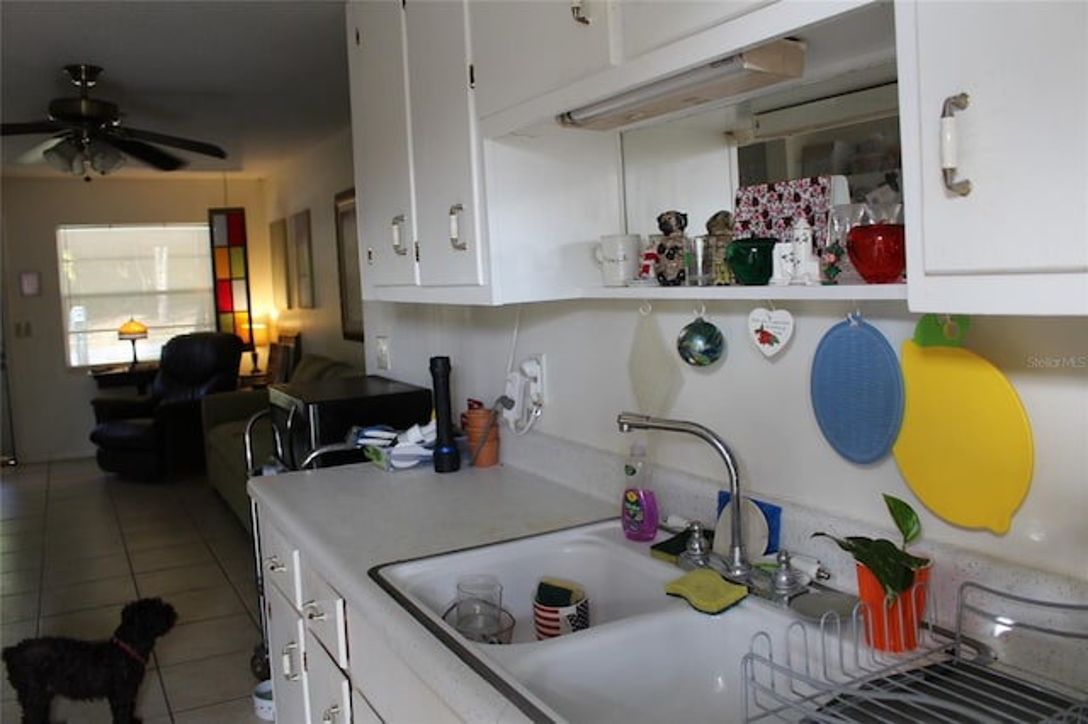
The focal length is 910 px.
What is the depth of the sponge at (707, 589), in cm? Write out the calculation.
Endpoints: (665, 586), (748, 592)
Real size ≈ 13.4 cm
Size in the image = √((748 - 665)² + (592 - 586)²) = 83 px
Depth = focal length × real size / size in the image = 910 × 13.4 / 83 = 146.9 cm
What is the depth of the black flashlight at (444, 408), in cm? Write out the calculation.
Endpoints: (437, 356), (448, 472)
Real size ≈ 32.2 cm
Size in the image = √((448 - 437)² + (472 - 356)²) = 117 px
Depth = focal length × real size / size in the image = 910 × 32.2 / 117 = 250.4 cm
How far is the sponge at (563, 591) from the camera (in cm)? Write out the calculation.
Endpoints: (536, 591), (585, 596)
Real size ≈ 9.4 cm
Size in the image = √((585 - 536)² + (596 - 591)²) = 49 px
Depth = focal length × real size / size in the image = 910 × 9.4 / 49 = 174.6 cm
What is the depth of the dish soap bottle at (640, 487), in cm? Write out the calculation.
Endpoints: (640, 442), (639, 542)
Real size ≈ 19.8 cm
Size in the image = √((640 - 639)² + (542 - 442)²) = 100 px
Depth = focal length × real size / size in the image = 910 × 19.8 / 100 = 180.2 cm
